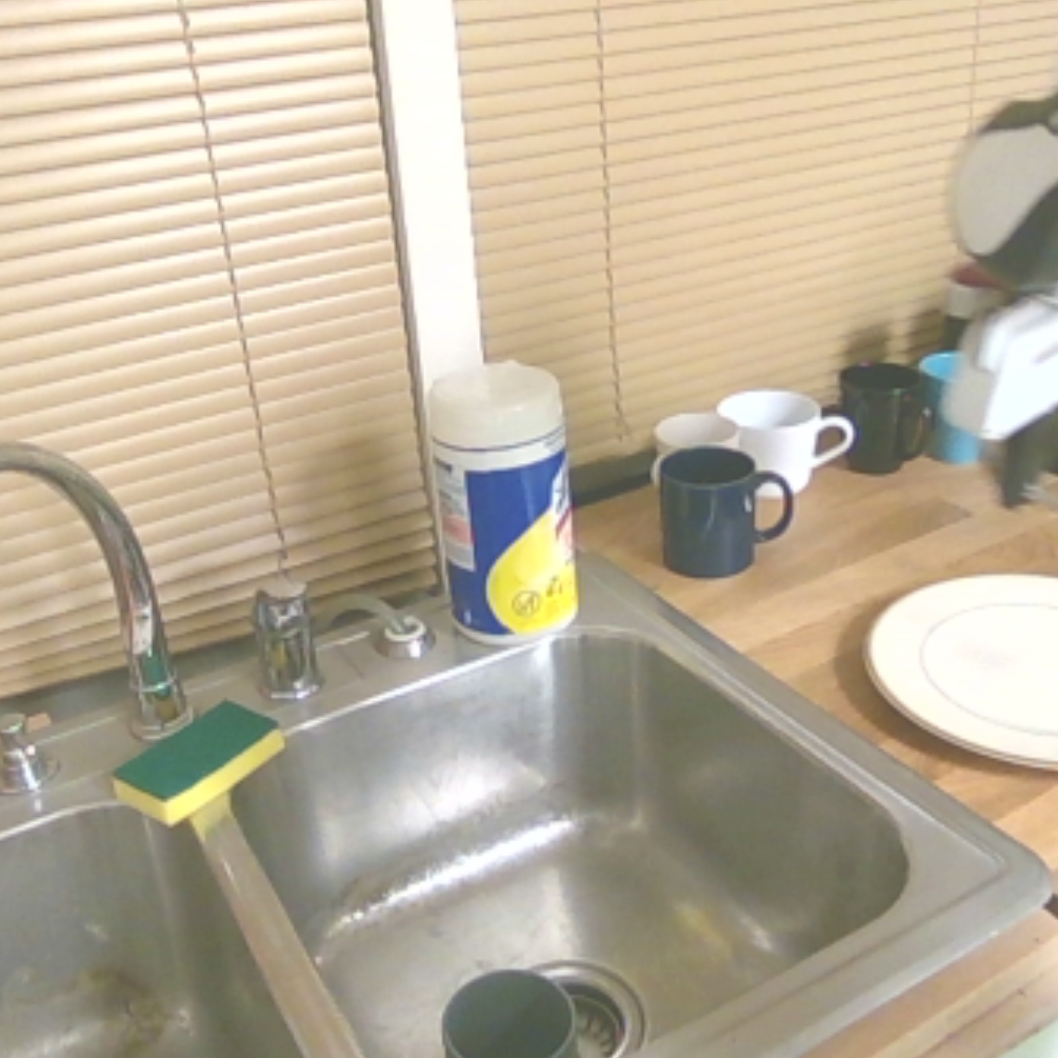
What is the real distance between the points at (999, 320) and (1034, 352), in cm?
4.2
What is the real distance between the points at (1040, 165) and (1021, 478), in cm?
32.2
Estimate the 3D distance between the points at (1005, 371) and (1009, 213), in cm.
16.2
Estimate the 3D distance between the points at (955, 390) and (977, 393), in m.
0.015
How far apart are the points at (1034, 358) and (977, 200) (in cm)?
18.5
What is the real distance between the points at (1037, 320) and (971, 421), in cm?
7.3
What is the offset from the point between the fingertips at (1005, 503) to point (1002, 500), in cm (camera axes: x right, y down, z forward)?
-0.6, -0.3, -0.9
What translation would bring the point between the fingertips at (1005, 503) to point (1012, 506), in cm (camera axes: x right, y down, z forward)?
-0.1, 0.2, -1.4
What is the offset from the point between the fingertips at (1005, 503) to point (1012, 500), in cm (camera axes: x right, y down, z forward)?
-0.2, -0.3, -1.7
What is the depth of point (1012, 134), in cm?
61.6
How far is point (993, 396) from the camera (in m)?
0.761
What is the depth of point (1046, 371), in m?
0.797
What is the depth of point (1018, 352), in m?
0.758
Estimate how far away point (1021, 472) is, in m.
0.859
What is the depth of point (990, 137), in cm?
63.1
